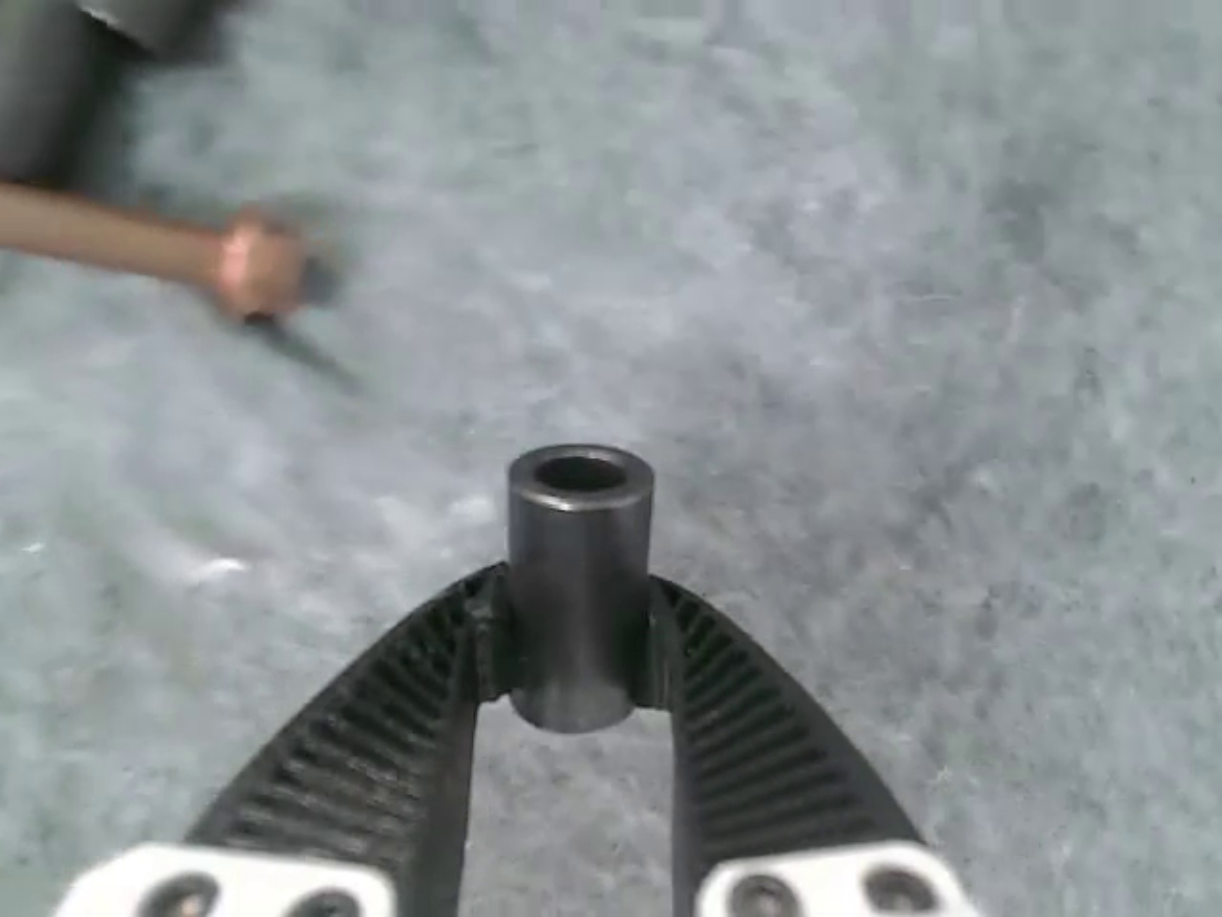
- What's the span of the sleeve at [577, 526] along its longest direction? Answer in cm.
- Roughly 4.0 centimetres.
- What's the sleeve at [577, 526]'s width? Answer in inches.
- I'd say 0.7 inches.
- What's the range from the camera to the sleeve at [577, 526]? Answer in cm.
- It's 10.9 centimetres away.
